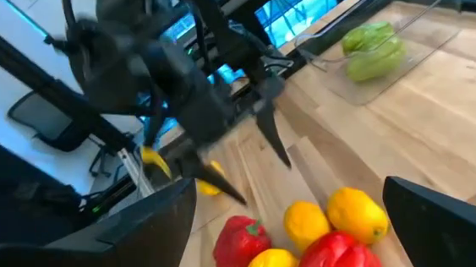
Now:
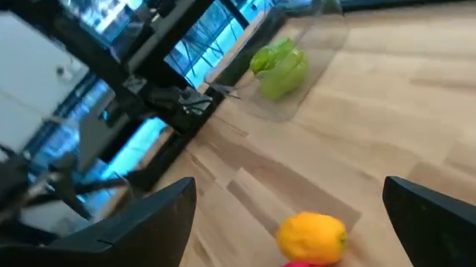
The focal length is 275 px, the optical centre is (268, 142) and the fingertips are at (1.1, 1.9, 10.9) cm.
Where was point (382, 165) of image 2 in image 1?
[448, 175]
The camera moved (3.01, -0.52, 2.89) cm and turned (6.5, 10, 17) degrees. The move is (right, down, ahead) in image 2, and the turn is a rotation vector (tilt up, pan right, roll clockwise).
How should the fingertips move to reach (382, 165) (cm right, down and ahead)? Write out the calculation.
Same point in image 1: (448, 175)
Lens distortion: small, but the point shifts too little to triangulate reliably
Estimated depth ≈ 32.0 cm
Right of the camera = (x − centre x) × depth ÷ focal length = (382 − 268) × 32.0 ÷ 275 = 13.3 cm
Down from the camera = (y − centre y) × depth ÷ focal length = (165 − 142) × 32.0 ÷ 275 = 2.7 cm
From the fingertips = (right, down, depth) − fingertips = (13.3, 2.7, 32.0) − (1.1, 1.9, 10.9) = (12.2, 0.8, 21.1) cm
Between the fingers? no
